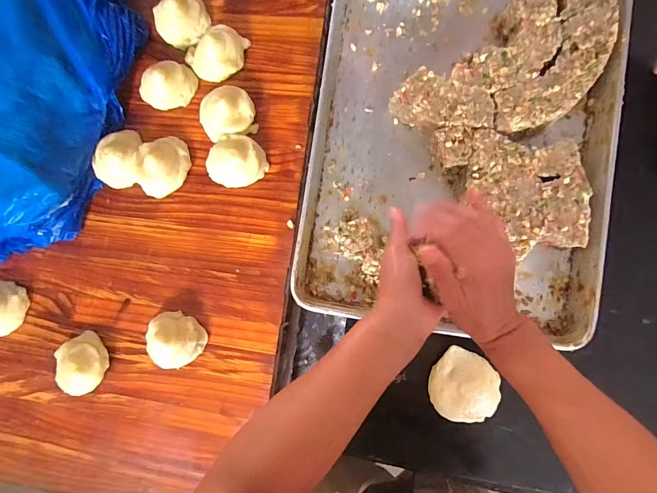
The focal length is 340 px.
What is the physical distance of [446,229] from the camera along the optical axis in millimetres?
319

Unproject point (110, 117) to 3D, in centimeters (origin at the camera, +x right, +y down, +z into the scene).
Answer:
(-33.6, -19.8, 51.6)

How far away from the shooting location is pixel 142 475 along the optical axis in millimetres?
490

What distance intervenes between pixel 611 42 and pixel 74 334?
868mm

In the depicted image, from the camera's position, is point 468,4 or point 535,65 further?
point 468,4

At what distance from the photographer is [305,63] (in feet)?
1.664

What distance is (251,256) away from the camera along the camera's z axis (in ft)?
1.629

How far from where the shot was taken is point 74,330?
516 millimetres

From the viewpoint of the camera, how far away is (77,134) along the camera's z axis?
0.493 meters

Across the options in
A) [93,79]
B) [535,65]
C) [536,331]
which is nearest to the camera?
[536,331]

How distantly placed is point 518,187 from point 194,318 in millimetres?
484

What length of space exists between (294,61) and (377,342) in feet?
1.423

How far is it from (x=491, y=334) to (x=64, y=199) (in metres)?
0.583

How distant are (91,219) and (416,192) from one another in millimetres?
512

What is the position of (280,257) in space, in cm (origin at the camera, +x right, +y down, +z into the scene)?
(-7.1, 1.7, 49.3)

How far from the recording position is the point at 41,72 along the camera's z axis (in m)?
0.475

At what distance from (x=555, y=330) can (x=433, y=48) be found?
1.488ft

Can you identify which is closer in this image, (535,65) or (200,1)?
(535,65)

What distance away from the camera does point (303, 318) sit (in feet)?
1.742

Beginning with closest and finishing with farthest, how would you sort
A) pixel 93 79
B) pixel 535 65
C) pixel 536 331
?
pixel 536 331
pixel 535 65
pixel 93 79

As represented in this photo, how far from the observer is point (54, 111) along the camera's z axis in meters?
0.479

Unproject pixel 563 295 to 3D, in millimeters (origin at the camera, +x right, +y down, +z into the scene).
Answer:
(333, 69, 476)

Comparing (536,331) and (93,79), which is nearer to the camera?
(536,331)
